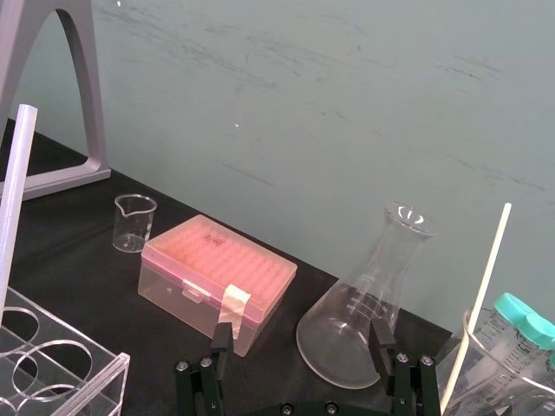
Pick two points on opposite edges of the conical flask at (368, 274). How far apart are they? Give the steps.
Real size ≈ 15.7 cm
Edges: (327, 380), (396, 203)
Apparent size = √((396 − 327)² + (380 − 203)²) = 190 px
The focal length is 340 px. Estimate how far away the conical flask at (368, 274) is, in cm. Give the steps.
Distance = focal length × real size ÷ apparent size = 340 × 15.7 ÷ 190 = 28.1 cm
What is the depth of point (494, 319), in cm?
27.1
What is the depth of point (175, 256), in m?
0.28
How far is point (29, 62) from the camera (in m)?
0.79
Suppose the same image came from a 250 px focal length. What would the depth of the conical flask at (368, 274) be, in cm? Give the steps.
Distance = focal length × real size ÷ apparent size = 250 × 15.7 ÷ 190 = 20.7 cm
